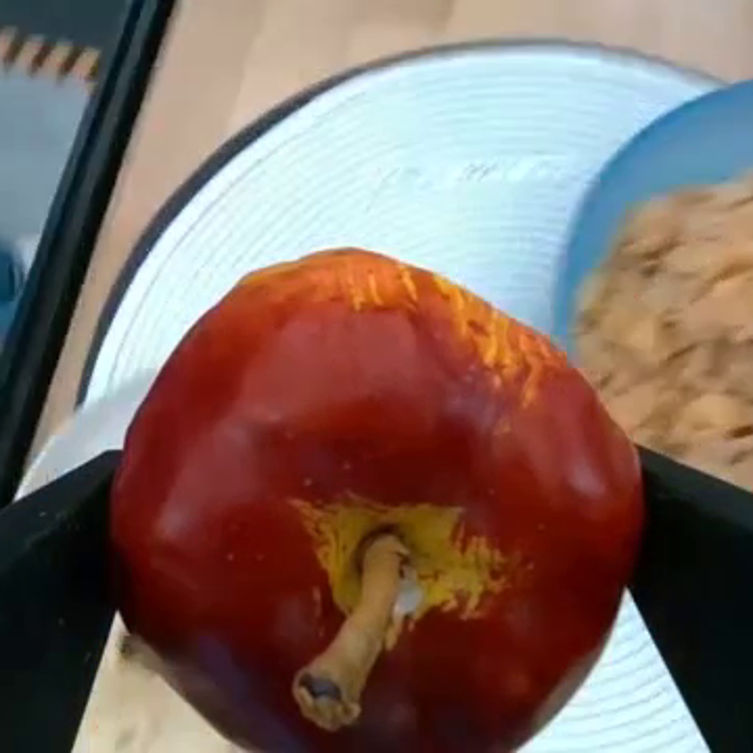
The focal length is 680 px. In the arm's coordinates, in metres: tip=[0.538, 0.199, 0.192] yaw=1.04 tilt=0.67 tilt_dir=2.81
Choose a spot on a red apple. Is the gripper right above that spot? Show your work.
Red apple: at (373, 492)
Going straight down, the gripper lands at: (361, 488)
Error right in the image ~ 0.004 m
Error up in the image ~ -0.005 m
Image right, in the arm's axes = (cos(yaw), sin(yaw)) = (cos(1.04), sin(1.04)) = (0.506, 0.862)
Image up, in the arm's axes = (-sin(yaw), cos(yaw)) = (-0.862, 0.506)
Move = error right * image right + error up * image up = 0.004 * (0.506, 0.862) + (-0.005) * (-0.862, 0.506) = (0.006, 0.001) m
New position = tip + move = (0.538, 0.199) + (0.006, 0.001) = (0.544, 0.200) m
Length of the move = sqrt(0.006**2 + 0.001**2) = 0.006 m
Lined up (within 0.02 m)? 0.006 < 0.02, so yes
